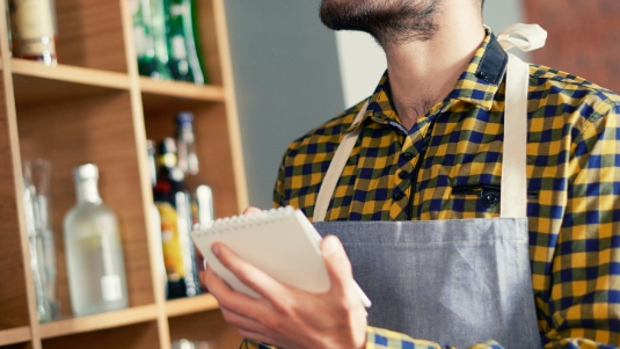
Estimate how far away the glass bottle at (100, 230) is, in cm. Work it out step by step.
Opposite edges: (83, 164), (101, 312)
Actual size ≈ 29.5 cm
Size in the image = √((101 - 83)² + (312 - 164)²) = 149 px
Focal length ≈ 910 px
Distance from the camera = focal length × actual size / size in the image = 910 × 29.5 / 149 = 180.2 cm
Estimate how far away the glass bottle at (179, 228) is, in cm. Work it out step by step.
Opposite edges: (164, 138), (188, 296)
Actual size ≈ 35.5 cm
Size in the image = √((188 - 164)² + (296 - 138)²) = 160 px
Distance from the camera = focal length × actual size / size in the image = 910 × 35.5 / 160 = 201.9 cm
